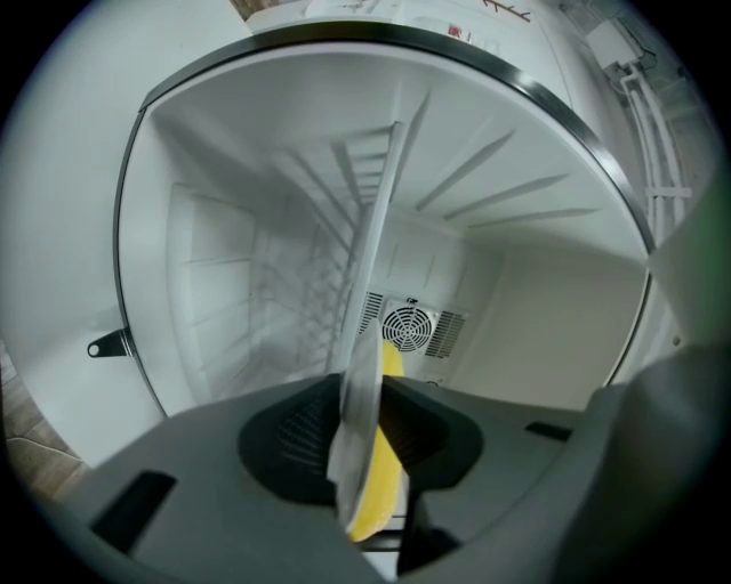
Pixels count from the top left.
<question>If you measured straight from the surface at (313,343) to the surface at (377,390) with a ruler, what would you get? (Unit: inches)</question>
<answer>roughly 9.1 in</answer>
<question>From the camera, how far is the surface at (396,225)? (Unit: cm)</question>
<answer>roughly 24.3 cm</answer>
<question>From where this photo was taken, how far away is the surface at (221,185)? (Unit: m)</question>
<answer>roughly 0.126 m</answer>
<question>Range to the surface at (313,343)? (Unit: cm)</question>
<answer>roughly 29.8 cm</answer>
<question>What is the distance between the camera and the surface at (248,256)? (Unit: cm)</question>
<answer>roughly 21.1 cm</answer>
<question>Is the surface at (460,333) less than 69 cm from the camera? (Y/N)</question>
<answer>Y</answer>
